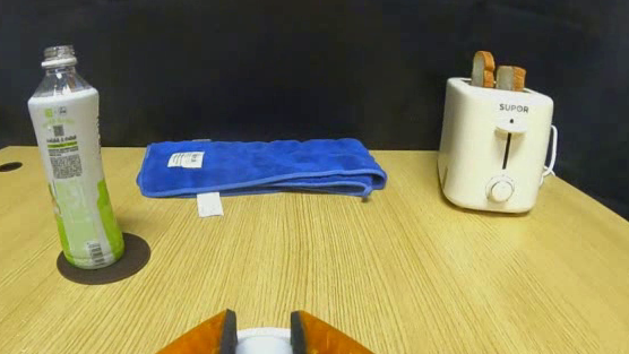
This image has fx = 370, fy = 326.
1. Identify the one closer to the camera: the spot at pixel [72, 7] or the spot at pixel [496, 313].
spot at pixel [496, 313]
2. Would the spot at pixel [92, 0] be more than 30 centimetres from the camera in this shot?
Yes.
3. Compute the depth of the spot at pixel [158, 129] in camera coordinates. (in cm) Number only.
65.6
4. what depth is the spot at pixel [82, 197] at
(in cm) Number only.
25.4
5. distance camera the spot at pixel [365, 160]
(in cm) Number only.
56.4
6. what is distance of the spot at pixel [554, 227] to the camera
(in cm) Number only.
40.8
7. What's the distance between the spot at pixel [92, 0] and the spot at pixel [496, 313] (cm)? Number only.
81.3
